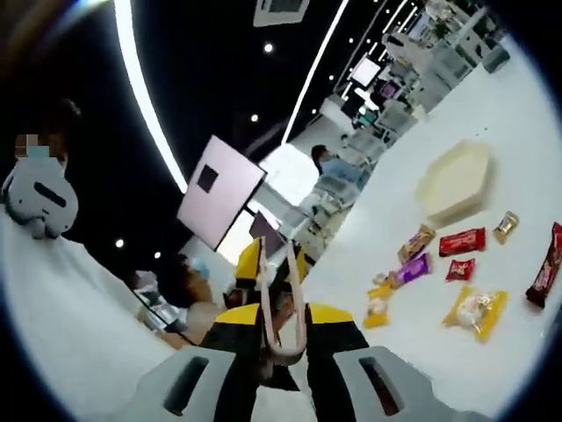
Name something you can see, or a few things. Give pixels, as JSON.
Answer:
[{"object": "yellow packet", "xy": [474, 309]}, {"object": "gold sweet", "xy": [503, 226]}, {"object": "small red packet", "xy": [459, 270]}, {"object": "cream hexagonal container", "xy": [455, 182]}, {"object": "dark red bar", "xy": [545, 268]}]

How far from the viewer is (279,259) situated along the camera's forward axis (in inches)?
37.04

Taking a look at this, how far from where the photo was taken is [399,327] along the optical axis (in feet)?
0.62

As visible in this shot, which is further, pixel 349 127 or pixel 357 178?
pixel 349 127

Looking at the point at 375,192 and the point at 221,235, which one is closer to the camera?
the point at 375,192

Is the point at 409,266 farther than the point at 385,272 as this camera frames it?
No

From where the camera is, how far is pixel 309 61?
3.06 metres

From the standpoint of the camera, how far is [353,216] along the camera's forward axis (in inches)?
30.03

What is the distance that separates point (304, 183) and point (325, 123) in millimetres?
2240

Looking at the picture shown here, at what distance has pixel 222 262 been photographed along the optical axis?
421.2 cm

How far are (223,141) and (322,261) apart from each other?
0.71 metres

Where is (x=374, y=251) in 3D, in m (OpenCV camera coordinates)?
(0.220, 0.083, 0.412)

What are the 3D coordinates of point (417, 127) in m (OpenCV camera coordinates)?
(0.688, -0.469, 0.695)

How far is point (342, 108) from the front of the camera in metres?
3.36

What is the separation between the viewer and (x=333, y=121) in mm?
5335

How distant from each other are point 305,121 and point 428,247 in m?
6.08

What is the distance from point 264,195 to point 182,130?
10.130 feet

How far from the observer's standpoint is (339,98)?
16.311 feet
